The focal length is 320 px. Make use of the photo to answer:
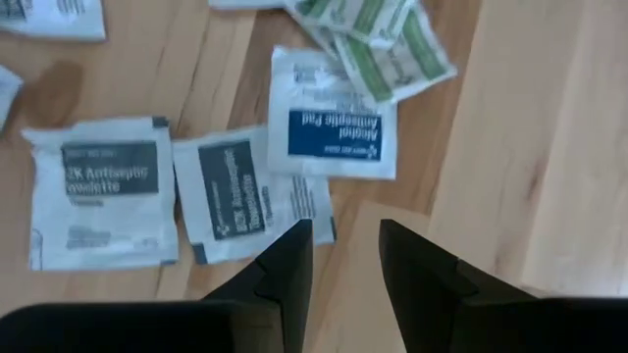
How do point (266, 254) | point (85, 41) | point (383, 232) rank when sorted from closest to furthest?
point (266, 254)
point (383, 232)
point (85, 41)

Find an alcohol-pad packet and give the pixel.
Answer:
[334,127]

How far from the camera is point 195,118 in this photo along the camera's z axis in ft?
0.402

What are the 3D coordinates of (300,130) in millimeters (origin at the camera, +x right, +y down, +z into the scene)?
(-7, -17, 121)

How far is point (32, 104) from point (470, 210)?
176mm

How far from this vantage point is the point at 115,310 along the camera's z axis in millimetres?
35

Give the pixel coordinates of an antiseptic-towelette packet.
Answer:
(238, 191)

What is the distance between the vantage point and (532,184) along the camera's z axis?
13.2cm

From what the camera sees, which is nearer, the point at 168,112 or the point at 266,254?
the point at 266,254

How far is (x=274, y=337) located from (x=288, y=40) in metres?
0.107

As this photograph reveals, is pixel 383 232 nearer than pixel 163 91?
Yes

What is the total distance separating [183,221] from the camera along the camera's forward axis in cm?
12.1

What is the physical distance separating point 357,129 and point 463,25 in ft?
0.207

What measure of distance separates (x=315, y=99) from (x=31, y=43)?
4.28 inches

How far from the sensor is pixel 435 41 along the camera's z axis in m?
0.117

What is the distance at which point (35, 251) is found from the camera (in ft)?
0.389

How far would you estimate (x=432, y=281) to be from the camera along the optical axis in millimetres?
66

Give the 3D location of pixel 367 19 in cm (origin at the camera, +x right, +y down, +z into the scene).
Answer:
(1.8, -5.8, 11.7)

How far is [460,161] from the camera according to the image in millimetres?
130
